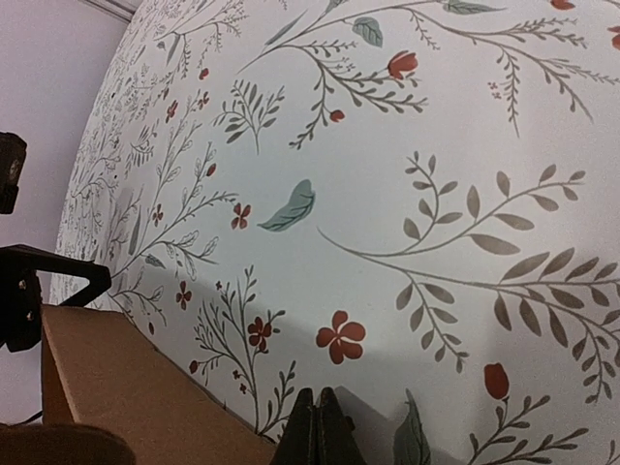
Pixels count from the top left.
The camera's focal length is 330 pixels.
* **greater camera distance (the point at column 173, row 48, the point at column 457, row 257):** the point at column 173, row 48
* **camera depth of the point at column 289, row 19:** 15 centimeters
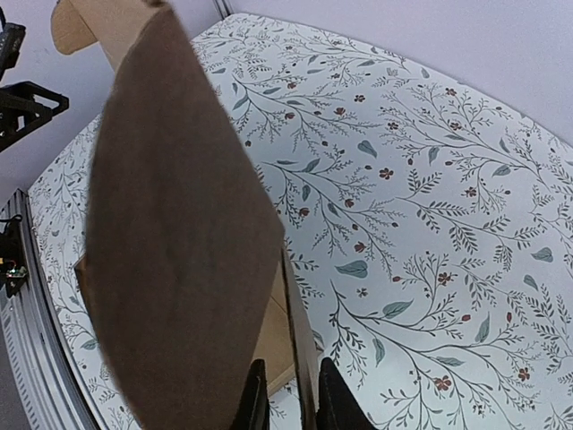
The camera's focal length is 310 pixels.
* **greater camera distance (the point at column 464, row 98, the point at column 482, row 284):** the point at column 464, row 98
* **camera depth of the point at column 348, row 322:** 28 centimeters
